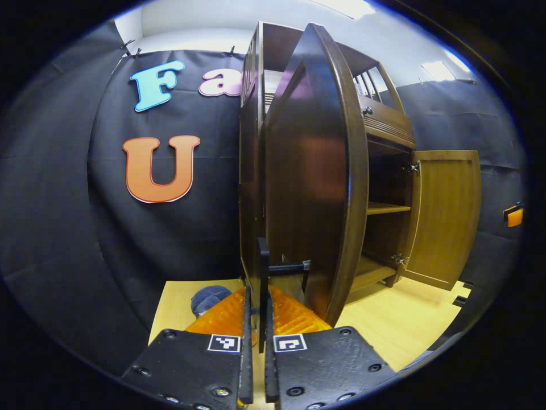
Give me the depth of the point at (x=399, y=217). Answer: It's 54.2cm away.
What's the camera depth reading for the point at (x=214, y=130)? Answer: Approximately 65.5cm.
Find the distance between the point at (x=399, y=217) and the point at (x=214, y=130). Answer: About 80.4cm apart.
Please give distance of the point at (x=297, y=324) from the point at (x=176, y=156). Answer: It comes to 69.9cm.
